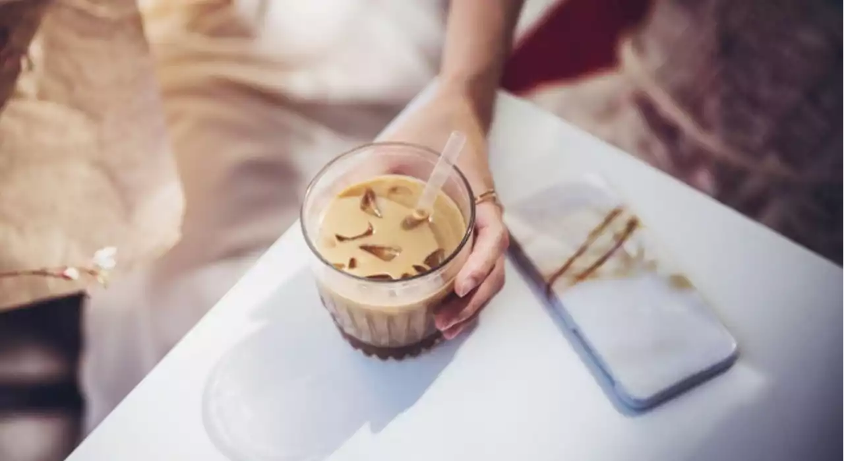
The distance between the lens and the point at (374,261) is 20.5 inches.
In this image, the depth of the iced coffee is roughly 20.6 inches.
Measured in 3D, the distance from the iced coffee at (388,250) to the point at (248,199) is 4.2 inches.
